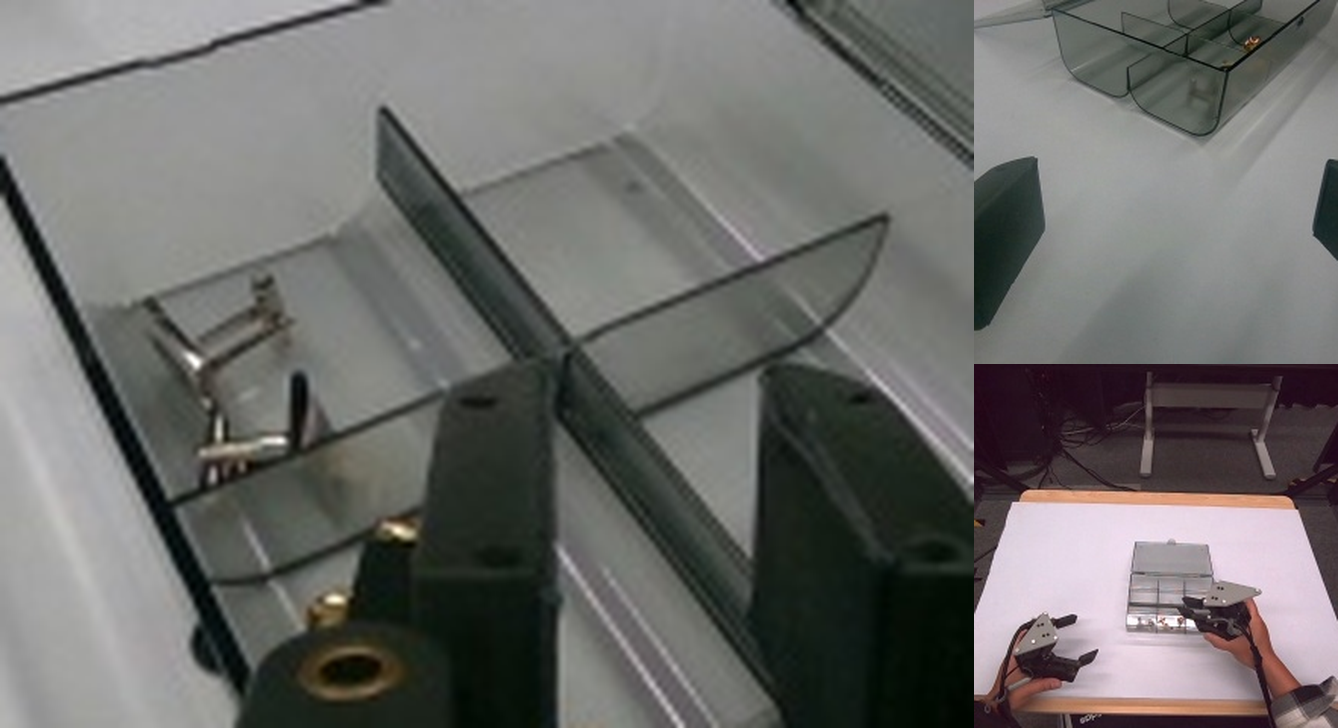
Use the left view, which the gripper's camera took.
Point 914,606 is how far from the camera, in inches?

3 inches

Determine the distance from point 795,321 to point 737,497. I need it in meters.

0.03 meters

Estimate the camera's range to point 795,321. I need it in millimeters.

199 millimeters

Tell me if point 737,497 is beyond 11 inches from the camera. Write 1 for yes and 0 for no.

0

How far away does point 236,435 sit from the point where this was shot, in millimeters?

192 millimeters

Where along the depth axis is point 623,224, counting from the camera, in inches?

9 inches

